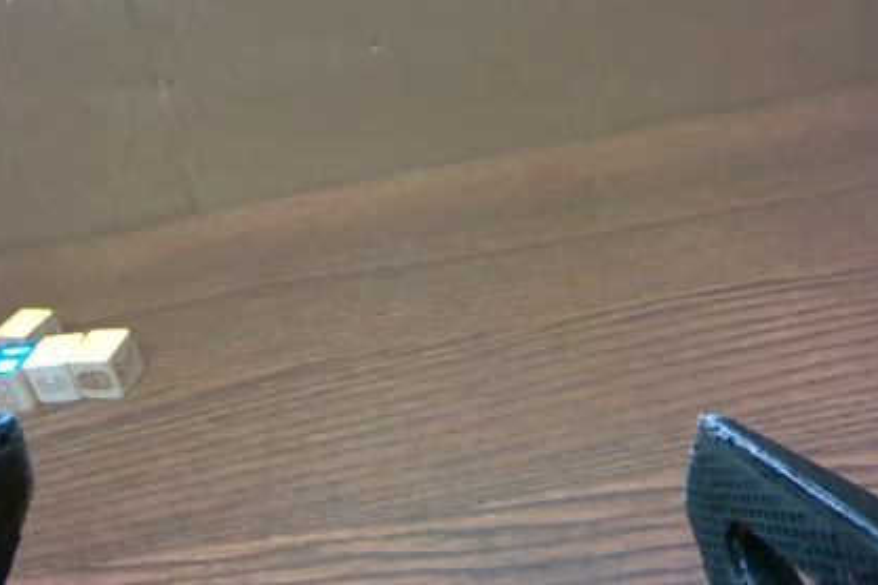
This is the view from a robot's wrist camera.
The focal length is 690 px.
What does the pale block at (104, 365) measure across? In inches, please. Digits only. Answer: 1.7
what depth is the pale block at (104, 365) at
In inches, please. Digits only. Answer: 16.1
